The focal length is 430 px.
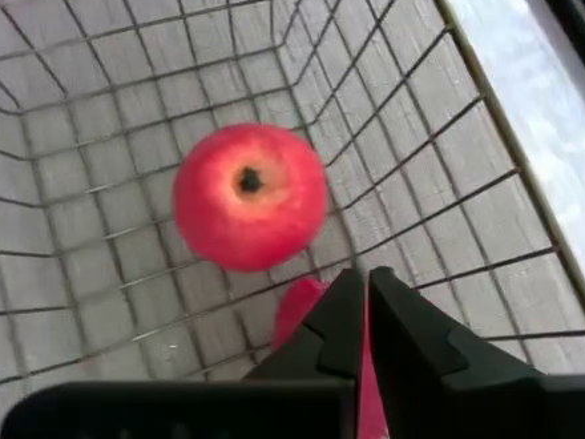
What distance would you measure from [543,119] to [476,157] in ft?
0.198

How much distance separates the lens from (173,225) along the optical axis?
24.9 centimetres

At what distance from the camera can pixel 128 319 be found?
237 mm

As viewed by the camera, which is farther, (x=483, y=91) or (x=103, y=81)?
(x=103, y=81)

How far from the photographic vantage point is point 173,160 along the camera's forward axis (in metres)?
0.258

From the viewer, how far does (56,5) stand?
10.79 inches

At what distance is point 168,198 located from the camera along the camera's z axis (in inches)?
9.93

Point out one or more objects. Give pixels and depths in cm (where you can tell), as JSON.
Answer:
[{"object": "red apple", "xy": [247, 198], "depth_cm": 18.5}, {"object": "pepper", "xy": [297, 311]}]

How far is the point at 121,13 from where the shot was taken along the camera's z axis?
27.6cm

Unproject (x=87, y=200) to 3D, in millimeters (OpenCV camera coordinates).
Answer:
(-113, -11, 250)

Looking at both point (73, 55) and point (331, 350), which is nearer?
point (331, 350)

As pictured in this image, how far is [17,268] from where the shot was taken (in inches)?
9.43

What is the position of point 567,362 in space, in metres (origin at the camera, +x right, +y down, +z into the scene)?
(0.165, 0.086, 0.245)

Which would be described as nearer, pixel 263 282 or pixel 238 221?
pixel 238 221

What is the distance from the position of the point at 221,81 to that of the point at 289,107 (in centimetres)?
4.4

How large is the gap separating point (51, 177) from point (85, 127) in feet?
0.112

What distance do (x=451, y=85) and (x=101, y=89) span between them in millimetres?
219

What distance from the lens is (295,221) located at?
0.608ft
